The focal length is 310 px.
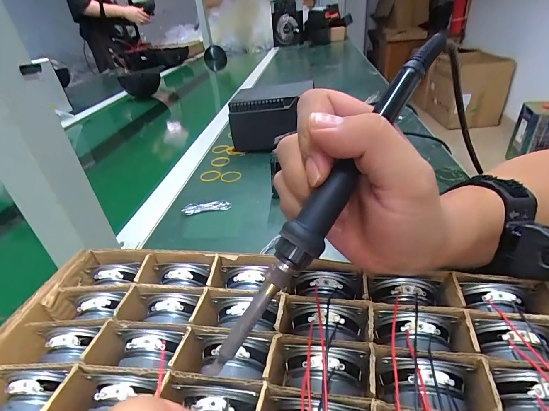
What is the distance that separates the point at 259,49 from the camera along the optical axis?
182.9 centimetres

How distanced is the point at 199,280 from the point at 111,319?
0.06 meters

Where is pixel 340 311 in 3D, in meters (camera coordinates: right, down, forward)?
(0.042, 0.068, 0.199)

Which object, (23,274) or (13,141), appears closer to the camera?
(13,141)

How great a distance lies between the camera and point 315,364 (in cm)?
17.2

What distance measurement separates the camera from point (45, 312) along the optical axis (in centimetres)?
22.4

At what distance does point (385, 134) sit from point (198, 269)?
0.559ft

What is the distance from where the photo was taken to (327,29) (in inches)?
65.16

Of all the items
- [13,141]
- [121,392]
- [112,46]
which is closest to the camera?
[121,392]

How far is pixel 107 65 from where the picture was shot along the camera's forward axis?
5.149ft

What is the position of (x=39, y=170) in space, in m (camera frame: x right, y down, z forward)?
(-0.172, -0.026, 0.230)

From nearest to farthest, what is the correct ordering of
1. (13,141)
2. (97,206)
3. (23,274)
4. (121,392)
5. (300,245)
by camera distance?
1. (300,245)
2. (121,392)
3. (13,141)
4. (97,206)
5. (23,274)

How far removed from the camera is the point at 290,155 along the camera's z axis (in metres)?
0.17

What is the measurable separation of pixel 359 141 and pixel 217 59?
4.811 feet

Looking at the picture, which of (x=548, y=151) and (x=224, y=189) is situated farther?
(x=224, y=189)

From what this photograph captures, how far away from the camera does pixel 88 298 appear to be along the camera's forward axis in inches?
8.84

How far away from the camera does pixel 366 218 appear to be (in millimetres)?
169

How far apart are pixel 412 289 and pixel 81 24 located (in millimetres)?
1854

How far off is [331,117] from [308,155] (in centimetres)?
2.1

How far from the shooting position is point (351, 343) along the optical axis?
0.17m

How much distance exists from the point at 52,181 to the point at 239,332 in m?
0.19

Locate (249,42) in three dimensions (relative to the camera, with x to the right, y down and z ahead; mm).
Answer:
(-132, -870, 1678)

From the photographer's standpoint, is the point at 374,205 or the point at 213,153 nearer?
the point at 374,205
